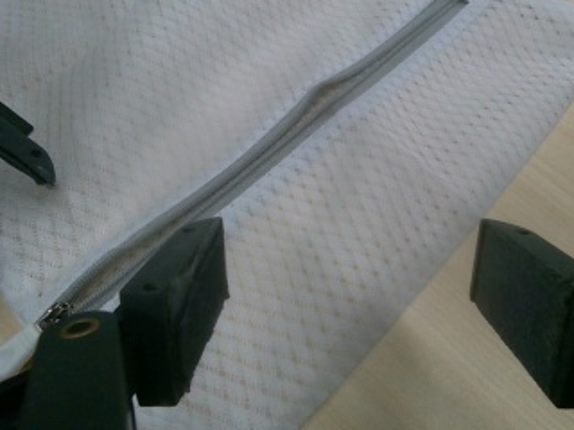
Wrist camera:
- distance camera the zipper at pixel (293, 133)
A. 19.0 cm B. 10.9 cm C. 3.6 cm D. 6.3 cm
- A. 19.0 cm
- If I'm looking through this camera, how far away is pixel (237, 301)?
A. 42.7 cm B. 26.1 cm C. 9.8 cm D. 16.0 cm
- D. 16.0 cm
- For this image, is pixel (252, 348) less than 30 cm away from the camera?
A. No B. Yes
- B. Yes
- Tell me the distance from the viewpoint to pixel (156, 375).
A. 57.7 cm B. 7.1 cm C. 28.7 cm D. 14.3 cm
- B. 7.1 cm
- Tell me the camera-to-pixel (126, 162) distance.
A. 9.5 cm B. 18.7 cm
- B. 18.7 cm
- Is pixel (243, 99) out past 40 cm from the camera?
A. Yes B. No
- B. No
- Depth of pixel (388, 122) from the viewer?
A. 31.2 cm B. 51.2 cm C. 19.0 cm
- C. 19.0 cm
